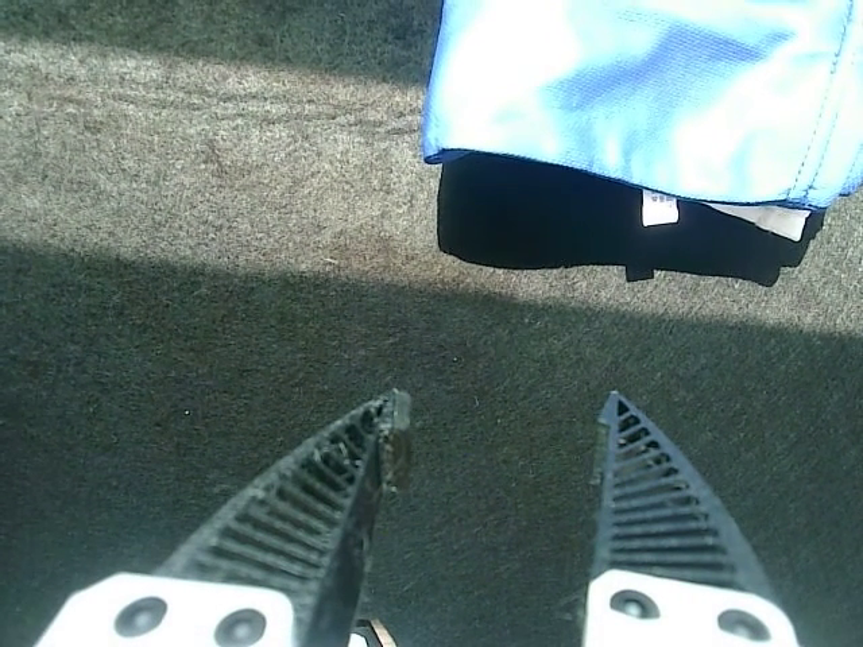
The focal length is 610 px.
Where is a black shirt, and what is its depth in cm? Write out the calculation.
Pixel: (538, 223)
Edges: (437, 201), (800, 262)
Size in pixels = sqrt((800 - 437)^2 + (262 - 201)^2) = 368 px
Real size: about 17.2 cm
Depth = focal length * real size / size in pixels = 610 * 17.2 / 368 = 28.5 cm
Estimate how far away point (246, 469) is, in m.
0.254
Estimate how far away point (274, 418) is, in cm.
25.5
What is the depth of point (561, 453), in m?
0.269
